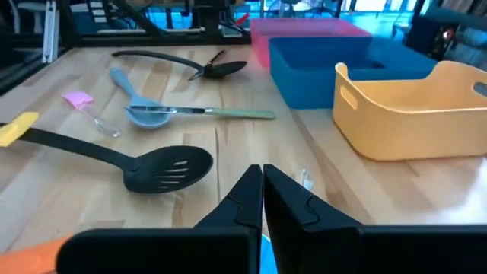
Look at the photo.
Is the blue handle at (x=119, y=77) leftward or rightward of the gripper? left
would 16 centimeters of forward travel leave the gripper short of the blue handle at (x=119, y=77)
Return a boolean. true
